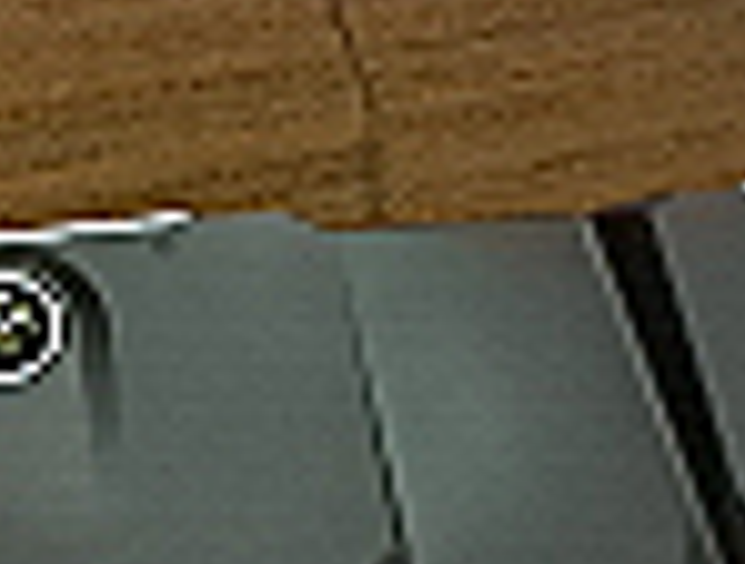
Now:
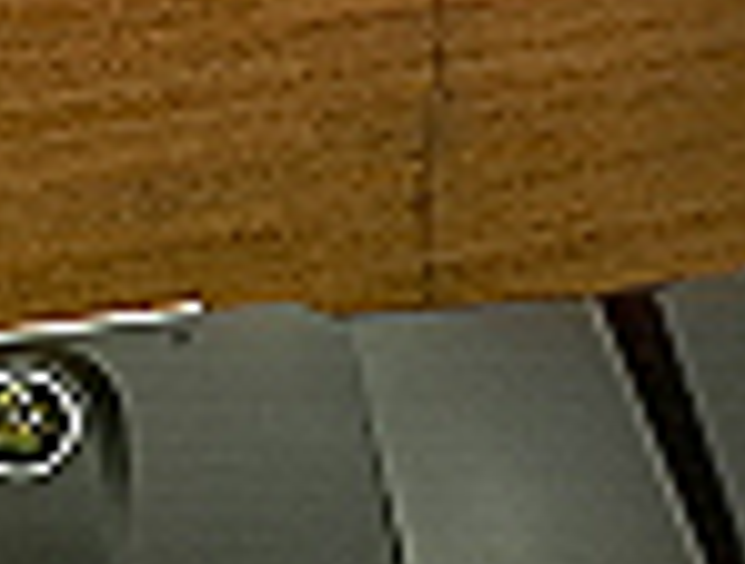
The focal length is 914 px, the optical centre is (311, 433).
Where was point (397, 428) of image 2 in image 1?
[385, 343]
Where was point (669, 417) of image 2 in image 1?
[659, 337]
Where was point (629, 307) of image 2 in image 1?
[619, 225]
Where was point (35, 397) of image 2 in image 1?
[15, 300]
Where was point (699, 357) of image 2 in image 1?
[690, 274]
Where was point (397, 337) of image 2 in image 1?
[386, 254]
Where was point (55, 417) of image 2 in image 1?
[39, 325]
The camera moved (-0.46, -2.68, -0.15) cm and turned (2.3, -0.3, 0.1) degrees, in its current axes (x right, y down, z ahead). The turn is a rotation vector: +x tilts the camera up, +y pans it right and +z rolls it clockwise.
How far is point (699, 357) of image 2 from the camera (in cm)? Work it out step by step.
In image 1: (690, 274)
Lens distortion: small
Without the rotation = (690, 274) rotated by (-2.3, 0.3, -0.1) degrees = (693, 311)
Disparity in y = 311 - 357 = -46 px
Pixels from centre = 311 - 433 = -122 px
Depth = (focal length × move down - pixels from centre × move ahead) / disparity = (914 × (-2.68) - (-122) × (-0.15)) / (-46) = (-2449.52 - 18.3) / (-46) = -2467.82 / (-46) = 53.6 cm
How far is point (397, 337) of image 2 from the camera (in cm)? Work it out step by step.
In image 1: (386, 254)
Lens distortion: small
Without the rotation = (386, 254) rotated by (-2.3, 0.3, -0.1) degrees = (390, 292)
Disparity in y = 292 - 337 = -45 px
Pixels from centre = 292 - 433 = -141 px
Depth = (focal length × move down - pixels from centre × move ahead) / disparity = (914 × (-2.68) - (-141) × (-0.15)) / (-45) = (-2449.52 - 21.15) / (-45) = -2470.67 / (-45) = 54.9 cm
